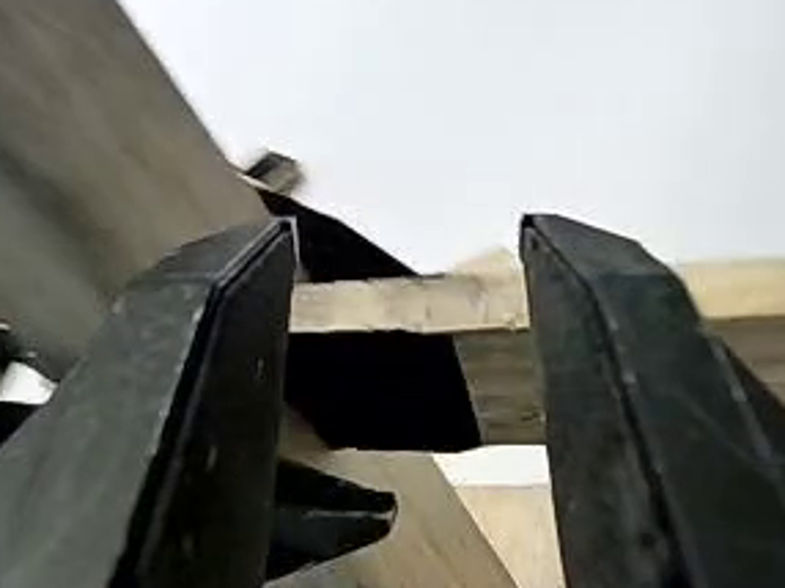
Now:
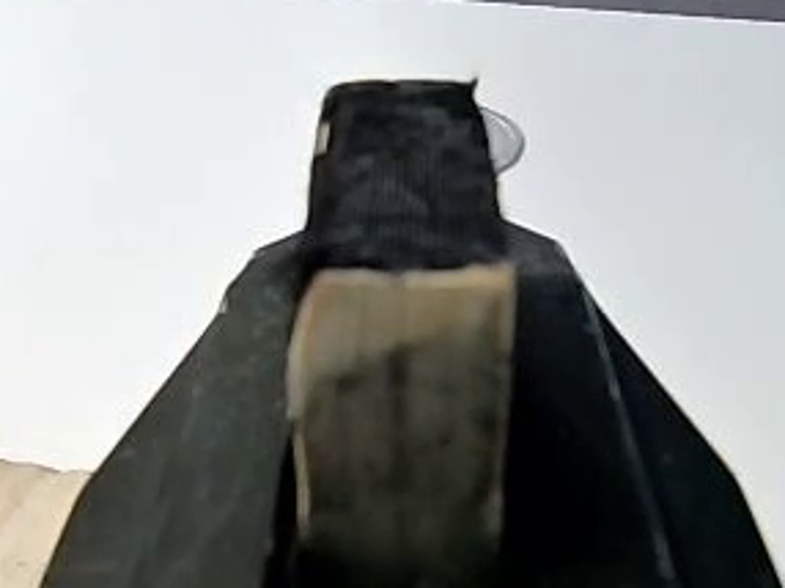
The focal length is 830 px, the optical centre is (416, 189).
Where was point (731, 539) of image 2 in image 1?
on the gripper
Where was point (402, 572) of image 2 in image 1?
moved
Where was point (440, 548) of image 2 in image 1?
moved
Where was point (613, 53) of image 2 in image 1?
out of view
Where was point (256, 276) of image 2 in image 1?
on the gripper
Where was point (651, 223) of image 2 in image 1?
out of view
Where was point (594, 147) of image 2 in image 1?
out of view
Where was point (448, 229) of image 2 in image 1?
on the gripper
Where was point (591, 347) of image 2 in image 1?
on the gripper
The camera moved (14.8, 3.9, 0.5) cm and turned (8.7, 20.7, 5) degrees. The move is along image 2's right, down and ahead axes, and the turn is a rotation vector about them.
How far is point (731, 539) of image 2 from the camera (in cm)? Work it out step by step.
Same point in image 1: it moves with the camera, so can't triangulate
Depth ~ 5.8 cm
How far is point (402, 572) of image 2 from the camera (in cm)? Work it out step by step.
Same point in image 1: it moved, so can't triangulate
Depth ~ 6.2 cm
